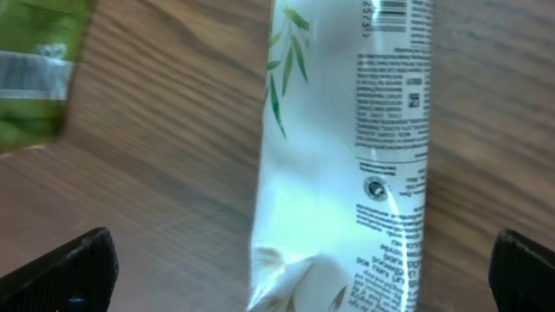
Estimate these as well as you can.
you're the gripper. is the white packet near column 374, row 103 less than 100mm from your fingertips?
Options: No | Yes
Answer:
Yes
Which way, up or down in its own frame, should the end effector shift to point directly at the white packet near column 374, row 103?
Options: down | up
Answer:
up
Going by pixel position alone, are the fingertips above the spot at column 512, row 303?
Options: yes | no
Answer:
yes
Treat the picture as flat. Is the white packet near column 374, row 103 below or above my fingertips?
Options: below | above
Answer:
above
